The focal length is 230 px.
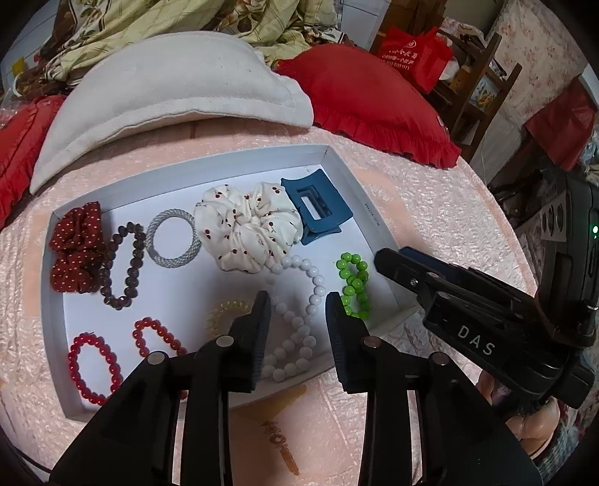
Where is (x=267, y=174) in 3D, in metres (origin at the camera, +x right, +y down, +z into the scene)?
(-0.032, -0.080, 0.250)

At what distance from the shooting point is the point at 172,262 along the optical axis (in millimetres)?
180

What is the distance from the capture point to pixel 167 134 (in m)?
0.25

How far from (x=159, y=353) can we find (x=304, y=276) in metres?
0.15

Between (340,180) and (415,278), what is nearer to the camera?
(415,278)

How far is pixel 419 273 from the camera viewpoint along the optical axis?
12.7 cm

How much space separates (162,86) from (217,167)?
0.13 metres

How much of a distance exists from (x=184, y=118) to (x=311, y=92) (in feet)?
0.71

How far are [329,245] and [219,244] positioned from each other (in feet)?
0.35

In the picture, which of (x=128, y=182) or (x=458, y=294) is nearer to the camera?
(x=458, y=294)

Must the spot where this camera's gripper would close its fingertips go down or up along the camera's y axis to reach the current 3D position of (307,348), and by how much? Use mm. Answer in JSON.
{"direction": "down", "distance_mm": 50}

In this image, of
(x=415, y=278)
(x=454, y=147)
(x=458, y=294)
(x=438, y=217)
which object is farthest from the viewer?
(x=454, y=147)

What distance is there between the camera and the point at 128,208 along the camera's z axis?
0.631 feet

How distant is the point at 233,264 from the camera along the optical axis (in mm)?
181

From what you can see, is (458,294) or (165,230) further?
(165,230)

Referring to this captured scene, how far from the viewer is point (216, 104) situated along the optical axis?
0.706ft

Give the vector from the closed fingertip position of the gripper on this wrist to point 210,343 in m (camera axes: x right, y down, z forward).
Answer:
(-0.032, 0.002, -0.054)

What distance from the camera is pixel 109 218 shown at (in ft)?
0.59

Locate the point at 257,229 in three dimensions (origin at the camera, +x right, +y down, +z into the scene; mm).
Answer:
(-31, -12, 182)

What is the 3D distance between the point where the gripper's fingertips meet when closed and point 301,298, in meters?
0.07

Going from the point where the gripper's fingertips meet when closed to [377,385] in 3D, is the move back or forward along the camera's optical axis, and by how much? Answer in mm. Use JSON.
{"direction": "back", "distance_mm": 73}

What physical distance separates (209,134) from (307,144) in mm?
133

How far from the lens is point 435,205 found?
0.30 meters

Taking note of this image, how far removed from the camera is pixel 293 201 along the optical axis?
203mm

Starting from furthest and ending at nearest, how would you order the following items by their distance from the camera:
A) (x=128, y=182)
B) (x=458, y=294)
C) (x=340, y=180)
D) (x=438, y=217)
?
(x=438, y=217), (x=340, y=180), (x=128, y=182), (x=458, y=294)

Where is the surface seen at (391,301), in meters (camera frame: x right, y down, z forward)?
(0.095, 0.057, 0.212)

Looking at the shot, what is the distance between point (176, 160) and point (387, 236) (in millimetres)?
249
